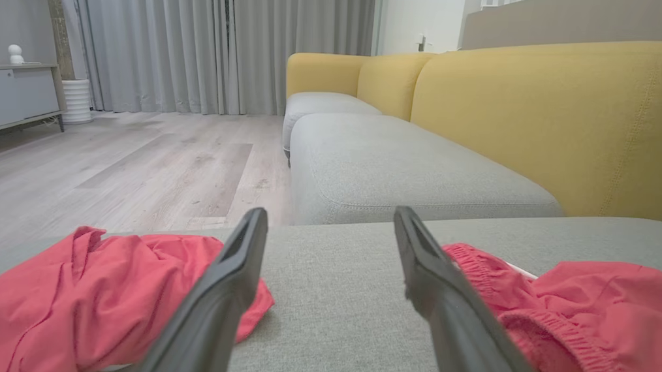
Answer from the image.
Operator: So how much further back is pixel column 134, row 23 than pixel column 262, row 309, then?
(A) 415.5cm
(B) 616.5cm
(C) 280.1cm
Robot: (C)
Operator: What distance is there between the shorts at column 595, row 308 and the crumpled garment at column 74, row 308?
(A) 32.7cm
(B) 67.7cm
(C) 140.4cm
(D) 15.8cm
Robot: (A)
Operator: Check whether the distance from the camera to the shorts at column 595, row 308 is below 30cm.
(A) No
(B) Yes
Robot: (B)
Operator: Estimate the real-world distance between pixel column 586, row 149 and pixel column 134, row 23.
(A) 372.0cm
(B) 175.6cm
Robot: (A)
